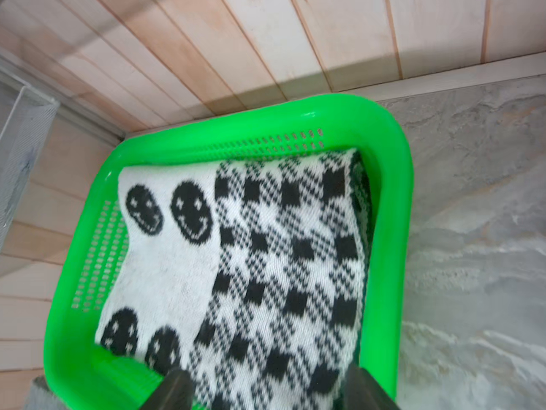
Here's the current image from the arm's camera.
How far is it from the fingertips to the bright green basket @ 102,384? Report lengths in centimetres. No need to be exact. 27 centimetres
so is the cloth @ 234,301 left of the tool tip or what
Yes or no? yes
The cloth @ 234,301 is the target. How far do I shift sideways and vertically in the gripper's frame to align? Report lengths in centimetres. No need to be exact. left: 4 centimetres; down: 8 centimetres
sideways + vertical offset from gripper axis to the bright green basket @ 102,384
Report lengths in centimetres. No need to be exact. left: 17 centimetres; down: 17 centimetres
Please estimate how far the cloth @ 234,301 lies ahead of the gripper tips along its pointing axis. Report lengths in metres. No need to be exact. 0.13 metres
